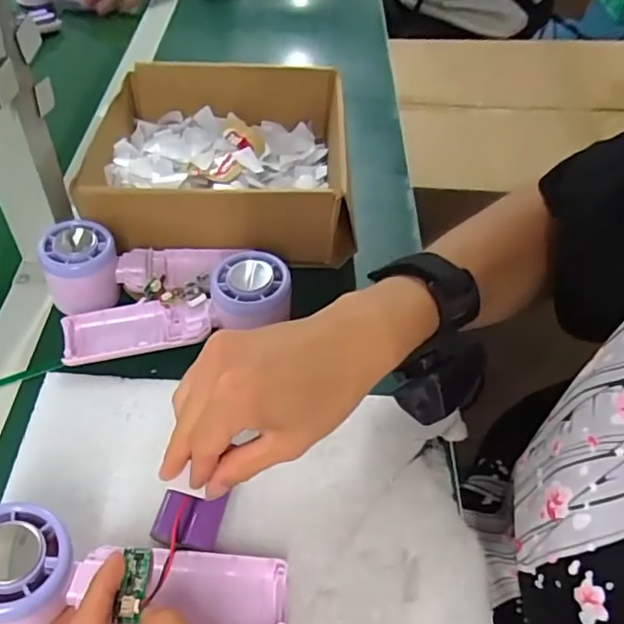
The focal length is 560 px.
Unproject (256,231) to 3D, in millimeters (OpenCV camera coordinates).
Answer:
(-47, -62, 449)

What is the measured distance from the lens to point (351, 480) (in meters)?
0.343

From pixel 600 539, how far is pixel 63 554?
0.790ft

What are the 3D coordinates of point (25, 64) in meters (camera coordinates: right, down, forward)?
(-0.195, -0.166, 0.371)

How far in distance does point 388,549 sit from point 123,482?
0.162m

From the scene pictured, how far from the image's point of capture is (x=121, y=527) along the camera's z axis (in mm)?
306

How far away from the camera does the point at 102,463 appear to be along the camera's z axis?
333mm

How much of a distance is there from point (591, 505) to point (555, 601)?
0.046m

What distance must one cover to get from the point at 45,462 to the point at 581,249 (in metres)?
0.349

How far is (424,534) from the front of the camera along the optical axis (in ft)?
1.058

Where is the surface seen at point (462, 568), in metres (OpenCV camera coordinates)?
(0.081, 0.142, 0.311)

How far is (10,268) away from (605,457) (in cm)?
51.4

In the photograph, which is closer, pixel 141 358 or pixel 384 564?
pixel 384 564

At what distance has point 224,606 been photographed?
27.8 cm

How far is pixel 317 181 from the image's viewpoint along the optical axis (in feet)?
1.740

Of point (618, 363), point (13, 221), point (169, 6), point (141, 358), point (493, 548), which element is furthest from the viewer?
point (169, 6)

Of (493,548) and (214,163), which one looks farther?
(214,163)

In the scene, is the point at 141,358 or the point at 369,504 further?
the point at 141,358

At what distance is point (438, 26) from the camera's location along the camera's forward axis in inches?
48.68

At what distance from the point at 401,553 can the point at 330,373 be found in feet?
0.381

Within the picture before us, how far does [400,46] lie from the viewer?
92.1 centimetres

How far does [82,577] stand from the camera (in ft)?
0.846

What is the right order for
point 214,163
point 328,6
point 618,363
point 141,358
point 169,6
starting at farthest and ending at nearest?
point 328,6, point 169,6, point 214,163, point 141,358, point 618,363
